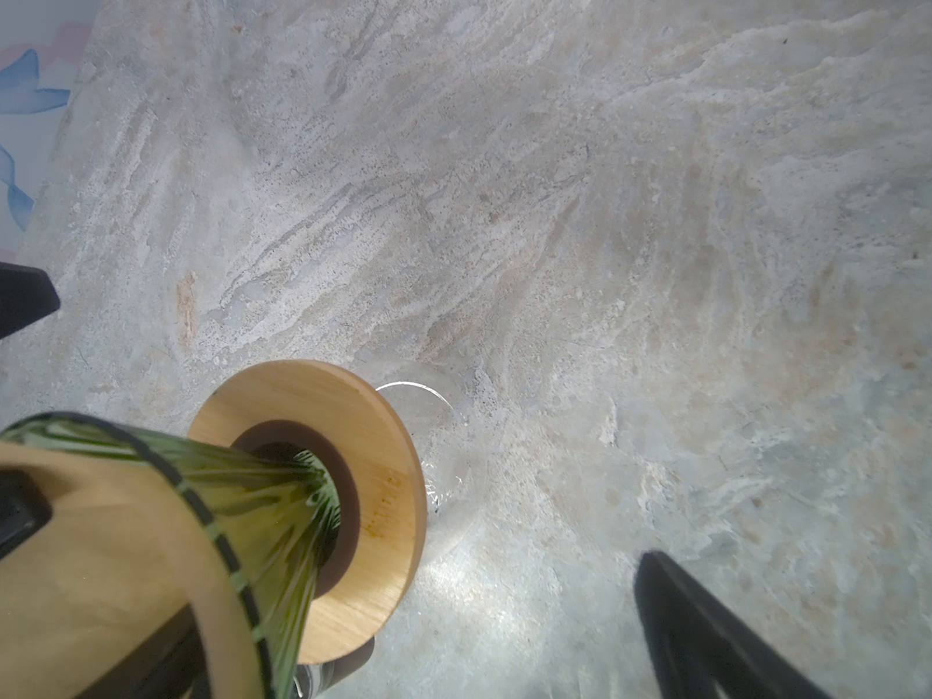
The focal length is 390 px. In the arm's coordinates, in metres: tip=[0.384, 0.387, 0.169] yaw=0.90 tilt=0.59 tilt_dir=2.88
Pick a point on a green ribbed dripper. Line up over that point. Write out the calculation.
Green ribbed dripper: at (264, 508)
Going straight down, the gripper lands at: (513, 454)
Offset right in the picture ≈ -0.042 m
Offset up in the picture ≈ 0.014 m, after correcting for the viewing angle (in raw pixels, the point is below the landing spot)
Picture right, in the arm's axes = (cos(yaw), sin(yaw)) = (cos(0.90), sin(0.90)) = (0.622, 0.783)
Picture up, in the arm's axes = (-sin(yaw), cos(yaw)) = (-0.783, 0.622)
Move = offset right × picture right + offset up × picture up = -0.042 × (0.622, 0.783) + 0.014 × (-0.783, 0.622) = (-0.037, -0.024) m
New position = tip + move = (0.384, 0.387) + (-0.037, -0.024) = (0.347, 0.363) m
Distance to move = √((-0.037)² + (-0.024)²) = 0.044 m
Already lined up (within 0.02 m)? 0.044 ≥ 0.02, so no
